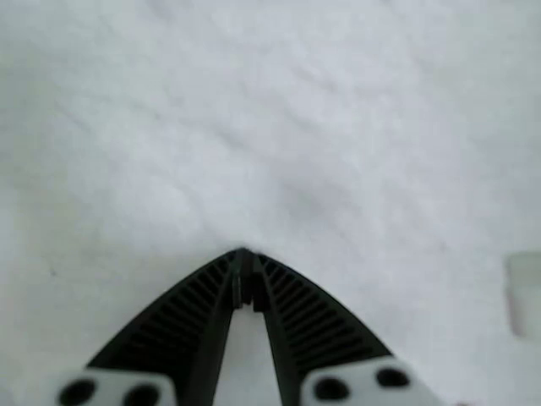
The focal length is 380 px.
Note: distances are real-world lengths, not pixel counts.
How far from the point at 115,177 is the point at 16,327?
6.7 centimetres

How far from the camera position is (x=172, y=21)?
12.1 centimetres

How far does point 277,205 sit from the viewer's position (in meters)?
0.135

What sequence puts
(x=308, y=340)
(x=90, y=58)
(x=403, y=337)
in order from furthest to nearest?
(x=403, y=337)
(x=90, y=58)
(x=308, y=340)

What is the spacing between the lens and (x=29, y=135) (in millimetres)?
125

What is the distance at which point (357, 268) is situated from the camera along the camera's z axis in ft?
0.462

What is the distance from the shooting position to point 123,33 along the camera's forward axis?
12.1 cm

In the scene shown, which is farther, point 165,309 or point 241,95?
point 241,95

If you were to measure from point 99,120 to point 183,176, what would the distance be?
0.032 m

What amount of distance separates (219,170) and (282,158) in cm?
2.2

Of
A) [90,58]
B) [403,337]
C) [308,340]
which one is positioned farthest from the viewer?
[403,337]

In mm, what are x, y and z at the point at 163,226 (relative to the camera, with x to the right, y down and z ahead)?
(-38, 8, 135)

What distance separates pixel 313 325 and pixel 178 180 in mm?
68

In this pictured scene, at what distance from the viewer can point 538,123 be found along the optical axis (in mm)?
130

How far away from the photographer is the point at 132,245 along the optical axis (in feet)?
0.442

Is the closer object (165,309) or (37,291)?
(165,309)

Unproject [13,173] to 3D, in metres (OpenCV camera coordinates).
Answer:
(-0.085, -0.010, 0.127)

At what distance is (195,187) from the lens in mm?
133

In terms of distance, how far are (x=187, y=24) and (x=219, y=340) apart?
0.097 meters

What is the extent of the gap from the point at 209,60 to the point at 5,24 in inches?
2.50

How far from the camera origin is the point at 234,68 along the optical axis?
4.94 inches

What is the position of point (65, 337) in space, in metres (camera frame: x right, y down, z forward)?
(-0.073, 0.048, 0.136)

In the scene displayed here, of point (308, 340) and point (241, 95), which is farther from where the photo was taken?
point (241, 95)
